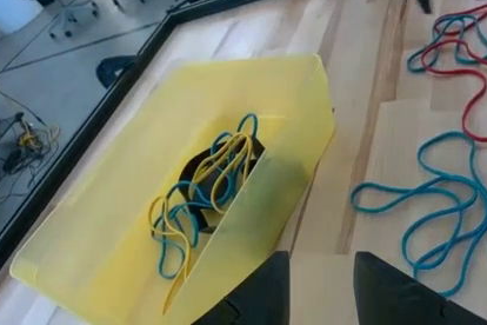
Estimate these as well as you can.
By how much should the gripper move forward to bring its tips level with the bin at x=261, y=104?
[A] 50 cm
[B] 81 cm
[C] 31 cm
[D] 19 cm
[C] 31 cm
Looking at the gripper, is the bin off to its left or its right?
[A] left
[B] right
[A] left
